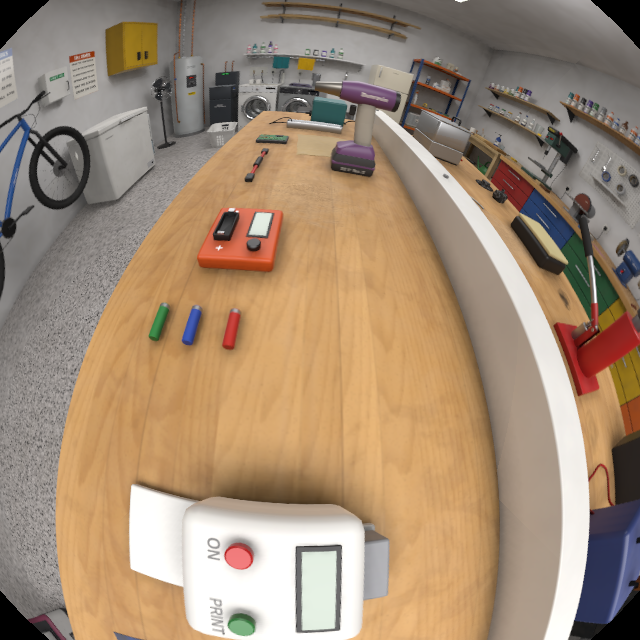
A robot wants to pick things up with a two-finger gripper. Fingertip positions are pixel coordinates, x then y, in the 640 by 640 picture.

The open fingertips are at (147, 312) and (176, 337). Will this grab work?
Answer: Yes

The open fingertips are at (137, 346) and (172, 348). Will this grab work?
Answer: No

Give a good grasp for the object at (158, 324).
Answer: [[149, 322], [173, 324]]

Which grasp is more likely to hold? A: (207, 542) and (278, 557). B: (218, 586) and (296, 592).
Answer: A

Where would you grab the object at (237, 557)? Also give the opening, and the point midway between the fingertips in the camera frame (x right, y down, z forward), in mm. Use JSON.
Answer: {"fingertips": [[214, 536], [269, 569]], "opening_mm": 40, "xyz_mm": [-49, 146, 104]}

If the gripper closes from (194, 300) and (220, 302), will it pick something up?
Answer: No

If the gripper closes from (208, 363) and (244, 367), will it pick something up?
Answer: No

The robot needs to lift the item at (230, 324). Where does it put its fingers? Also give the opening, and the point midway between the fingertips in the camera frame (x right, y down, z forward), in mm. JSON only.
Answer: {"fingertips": [[218, 330], [247, 332]], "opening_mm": 35, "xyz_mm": [-100, 13, 279]}

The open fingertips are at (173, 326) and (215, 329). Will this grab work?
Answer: Yes

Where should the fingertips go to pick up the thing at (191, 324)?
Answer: [[182, 325], [206, 329]]

